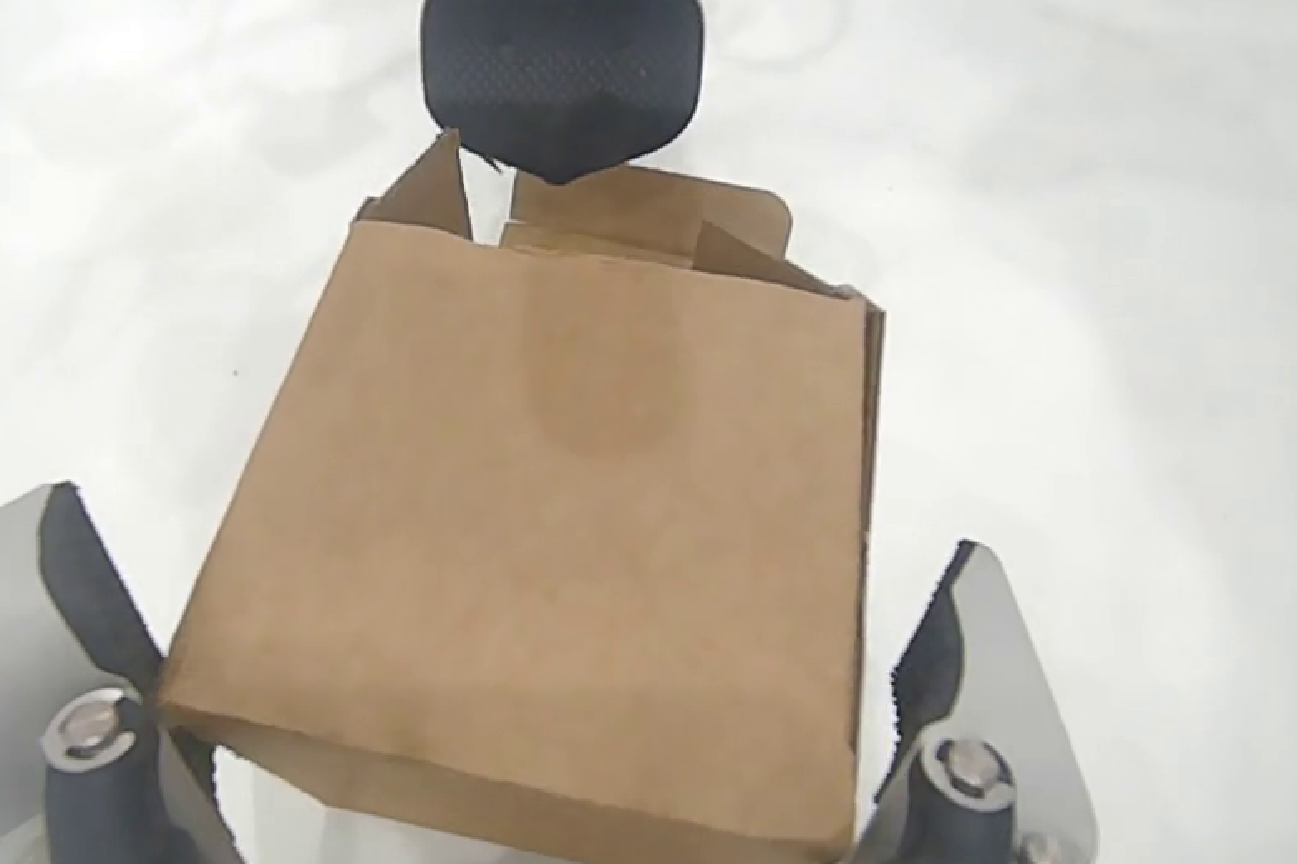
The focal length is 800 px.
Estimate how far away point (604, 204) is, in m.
0.212
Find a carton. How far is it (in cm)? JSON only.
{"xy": [578, 420], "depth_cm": 9.7}
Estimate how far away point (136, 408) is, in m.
0.208
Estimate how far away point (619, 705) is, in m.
0.081
